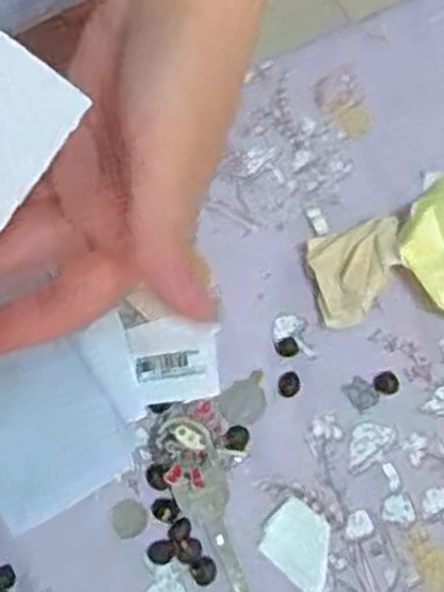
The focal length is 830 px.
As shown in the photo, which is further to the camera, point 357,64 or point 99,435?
point 357,64

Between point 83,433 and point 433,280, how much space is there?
0.677 ft

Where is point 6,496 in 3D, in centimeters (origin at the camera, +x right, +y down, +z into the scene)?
(-11.2, 10.5, 43.9)

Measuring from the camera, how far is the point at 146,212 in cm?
22.8

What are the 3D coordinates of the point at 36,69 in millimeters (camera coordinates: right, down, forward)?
(-52, -63, 231)

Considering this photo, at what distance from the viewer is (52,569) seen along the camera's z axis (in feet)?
1.406

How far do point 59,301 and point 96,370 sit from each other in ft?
0.639

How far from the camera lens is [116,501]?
44.0 cm

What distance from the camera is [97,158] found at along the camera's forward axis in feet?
0.912

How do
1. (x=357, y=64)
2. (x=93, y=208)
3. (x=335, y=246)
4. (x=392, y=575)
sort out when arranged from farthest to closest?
1. (x=357, y=64)
2. (x=335, y=246)
3. (x=392, y=575)
4. (x=93, y=208)

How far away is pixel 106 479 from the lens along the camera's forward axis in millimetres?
444

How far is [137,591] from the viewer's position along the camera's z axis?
42.5cm

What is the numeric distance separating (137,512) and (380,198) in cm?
22.6

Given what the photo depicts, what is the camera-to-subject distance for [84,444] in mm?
449

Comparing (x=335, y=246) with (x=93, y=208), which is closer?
(x=93, y=208)

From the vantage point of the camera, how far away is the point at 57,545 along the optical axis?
43.3 centimetres

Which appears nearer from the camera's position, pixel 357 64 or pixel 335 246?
pixel 335 246

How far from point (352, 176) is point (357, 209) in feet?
0.079

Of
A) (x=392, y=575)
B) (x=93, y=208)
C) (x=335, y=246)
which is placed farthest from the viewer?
(x=335, y=246)

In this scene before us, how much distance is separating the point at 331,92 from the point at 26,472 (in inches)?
11.74

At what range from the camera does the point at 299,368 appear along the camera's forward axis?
18.17 inches

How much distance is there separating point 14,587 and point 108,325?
0.142m

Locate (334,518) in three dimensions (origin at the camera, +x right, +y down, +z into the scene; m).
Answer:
(0.058, 0.114, 0.434)
